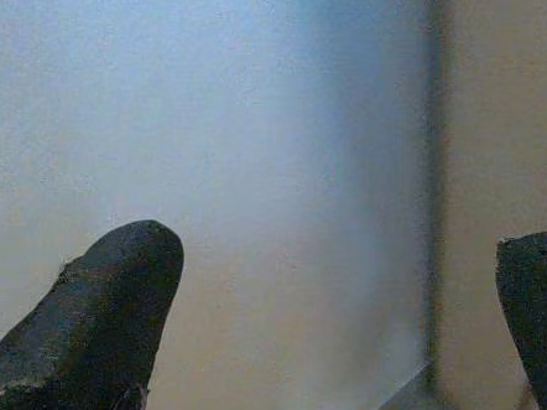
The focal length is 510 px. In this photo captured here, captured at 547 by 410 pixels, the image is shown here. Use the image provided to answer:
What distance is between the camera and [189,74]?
0.915 feet

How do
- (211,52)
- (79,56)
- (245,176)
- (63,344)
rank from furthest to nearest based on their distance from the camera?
(245,176) → (211,52) → (79,56) → (63,344)

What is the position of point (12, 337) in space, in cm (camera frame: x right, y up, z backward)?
(-3.3, -1.7, -6.6)

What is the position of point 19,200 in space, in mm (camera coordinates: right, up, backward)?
(-126, 2, -255)

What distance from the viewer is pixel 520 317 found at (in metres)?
0.089

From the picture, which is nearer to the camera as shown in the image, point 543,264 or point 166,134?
point 543,264

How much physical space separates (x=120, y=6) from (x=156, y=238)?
0.183m

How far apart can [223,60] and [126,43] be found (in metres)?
0.059

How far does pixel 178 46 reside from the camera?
10.53 inches

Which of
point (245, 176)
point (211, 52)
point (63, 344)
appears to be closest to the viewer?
point (63, 344)

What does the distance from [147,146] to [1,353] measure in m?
0.226

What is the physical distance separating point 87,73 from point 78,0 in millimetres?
33

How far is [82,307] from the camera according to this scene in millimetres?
70

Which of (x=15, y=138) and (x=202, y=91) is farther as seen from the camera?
(x=202, y=91)

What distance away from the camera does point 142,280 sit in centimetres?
8.4

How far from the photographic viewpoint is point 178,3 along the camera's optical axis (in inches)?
10.10

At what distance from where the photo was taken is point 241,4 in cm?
28.0

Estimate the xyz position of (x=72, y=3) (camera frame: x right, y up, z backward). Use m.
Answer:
(-0.089, 0.089, -0.227)

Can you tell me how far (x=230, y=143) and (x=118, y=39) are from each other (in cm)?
9.6

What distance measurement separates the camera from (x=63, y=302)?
2.77 inches

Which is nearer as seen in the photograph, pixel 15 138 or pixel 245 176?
pixel 15 138

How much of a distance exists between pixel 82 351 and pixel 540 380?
0.232 ft

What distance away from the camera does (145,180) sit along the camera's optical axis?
29.0 centimetres
